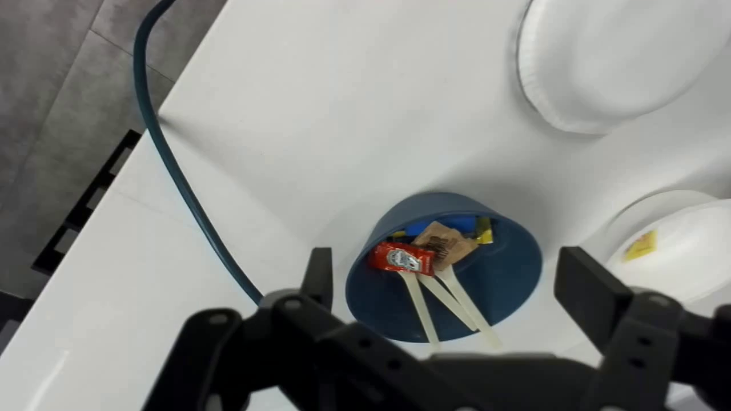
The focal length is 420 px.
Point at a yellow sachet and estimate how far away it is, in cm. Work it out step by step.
Pixel: (640, 246)
Endpoints: (622, 258), (655, 238)
Size in pixels = √((655 − 622)² + (258 − 238)²) = 39 px
Actual size ≈ 3.8 cm
Distance = focal length × actual size / size in pixels = 420 × 3.8 / 39 = 40.9 cm
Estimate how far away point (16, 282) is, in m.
1.597
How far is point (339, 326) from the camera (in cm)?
10.0
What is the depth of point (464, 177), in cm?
37.6
